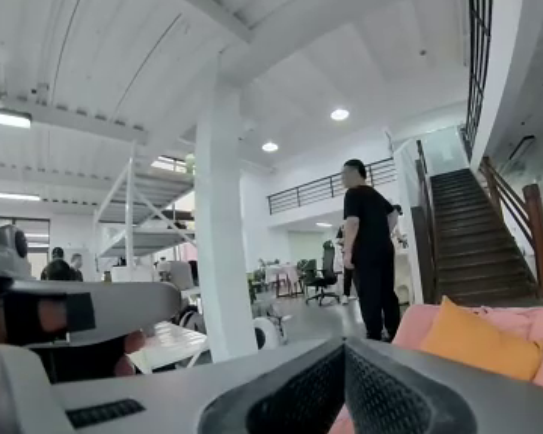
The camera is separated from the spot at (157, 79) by 2.02 metres.
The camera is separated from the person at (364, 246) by 1.70 metres.
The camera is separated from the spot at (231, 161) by 1.70 metres.
